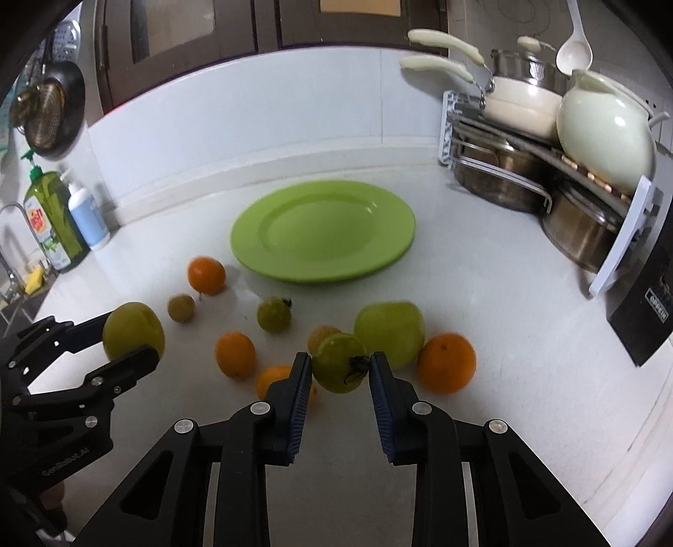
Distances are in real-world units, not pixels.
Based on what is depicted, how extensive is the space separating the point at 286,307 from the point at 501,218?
1.111 feet

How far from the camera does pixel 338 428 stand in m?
0.15

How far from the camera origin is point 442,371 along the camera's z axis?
148 mm

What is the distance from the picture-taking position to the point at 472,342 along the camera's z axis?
19.3 centimetres

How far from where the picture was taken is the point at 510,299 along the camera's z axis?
222mm

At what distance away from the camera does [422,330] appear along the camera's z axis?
16.3cm

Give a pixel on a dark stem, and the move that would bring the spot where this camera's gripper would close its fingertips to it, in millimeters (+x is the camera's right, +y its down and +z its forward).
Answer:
(358, 364), offset (7, -2, -14)

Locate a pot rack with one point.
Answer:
(555, 157)

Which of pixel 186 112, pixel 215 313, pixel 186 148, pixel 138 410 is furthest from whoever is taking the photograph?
pixel 186 148

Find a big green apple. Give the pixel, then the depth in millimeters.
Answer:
[388,331], 158 millimeters

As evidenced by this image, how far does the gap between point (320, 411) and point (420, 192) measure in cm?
35.5

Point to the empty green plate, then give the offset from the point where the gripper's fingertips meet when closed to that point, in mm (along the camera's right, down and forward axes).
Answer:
(324, 229), offset (-21, -109, 179)

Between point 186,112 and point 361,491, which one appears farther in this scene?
point 186,112

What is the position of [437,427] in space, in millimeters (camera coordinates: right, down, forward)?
(29, 42, 67)

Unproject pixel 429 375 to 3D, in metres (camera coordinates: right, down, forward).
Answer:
(0.057, 0.056, 0.154)

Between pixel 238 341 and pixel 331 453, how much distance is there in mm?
102

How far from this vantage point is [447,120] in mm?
390

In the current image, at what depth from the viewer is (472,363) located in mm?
147

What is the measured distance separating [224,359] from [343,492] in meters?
0.12

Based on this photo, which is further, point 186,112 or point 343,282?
point 186,112

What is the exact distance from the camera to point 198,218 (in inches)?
14.65
